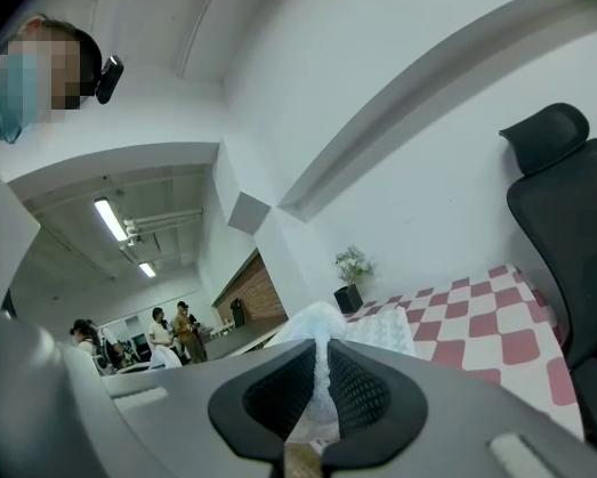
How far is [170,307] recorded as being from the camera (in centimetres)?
430.4

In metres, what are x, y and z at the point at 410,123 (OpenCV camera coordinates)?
(0.421, -0.468, 0.531)

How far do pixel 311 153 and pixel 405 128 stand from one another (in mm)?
419

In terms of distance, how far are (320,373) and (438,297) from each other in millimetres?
579

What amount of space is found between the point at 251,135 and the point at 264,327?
1.624 meters

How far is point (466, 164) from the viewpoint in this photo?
413 mm

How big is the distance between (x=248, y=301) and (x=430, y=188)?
258.0cm

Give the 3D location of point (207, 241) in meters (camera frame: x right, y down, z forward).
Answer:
(-1.724, 0.022, 3.117)

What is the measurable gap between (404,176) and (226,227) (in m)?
1.937

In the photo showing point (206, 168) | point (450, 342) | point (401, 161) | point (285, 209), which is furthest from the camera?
point (206, 168)

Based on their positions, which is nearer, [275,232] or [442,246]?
[442,246]

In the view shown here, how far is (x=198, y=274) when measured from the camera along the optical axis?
504.4cm

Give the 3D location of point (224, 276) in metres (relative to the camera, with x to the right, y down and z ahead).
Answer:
(-1.219, 0.594, 2.693)

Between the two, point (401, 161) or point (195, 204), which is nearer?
point (401, 161)

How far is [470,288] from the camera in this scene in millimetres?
360

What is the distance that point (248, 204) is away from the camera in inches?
42.24

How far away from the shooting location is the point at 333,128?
63.7cm

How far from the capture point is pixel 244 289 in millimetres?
2424

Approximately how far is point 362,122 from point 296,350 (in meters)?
0.790

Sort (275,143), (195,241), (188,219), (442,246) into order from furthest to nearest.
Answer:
(195,241)
(188,219)
(275,143)
(442,246)

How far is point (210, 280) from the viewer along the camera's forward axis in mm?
3828

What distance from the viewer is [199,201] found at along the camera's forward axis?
309.6 cm

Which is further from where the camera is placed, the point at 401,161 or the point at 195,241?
the point at 195,241
